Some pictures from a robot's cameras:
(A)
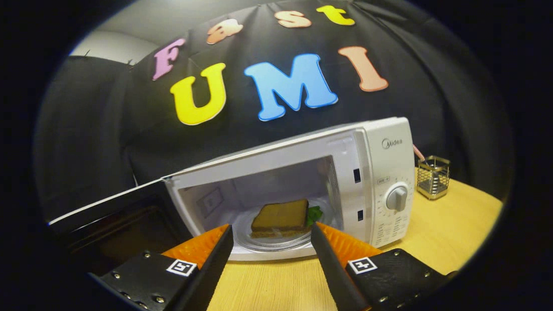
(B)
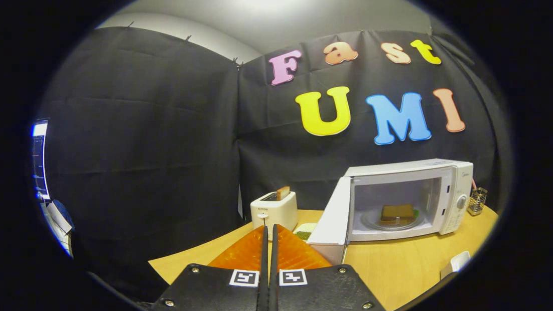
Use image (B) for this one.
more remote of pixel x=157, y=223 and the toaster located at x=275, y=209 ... pixel x=157, y=223
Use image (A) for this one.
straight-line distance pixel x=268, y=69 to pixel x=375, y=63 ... 496 mm
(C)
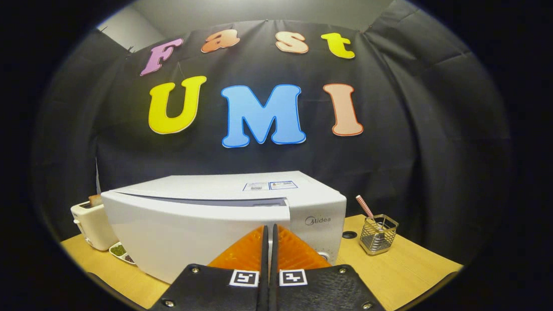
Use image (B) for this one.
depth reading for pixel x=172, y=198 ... 695 mm
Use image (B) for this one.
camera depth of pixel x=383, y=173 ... 359 mm
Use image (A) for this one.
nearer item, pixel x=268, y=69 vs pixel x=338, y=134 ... pixel x=338, y=134
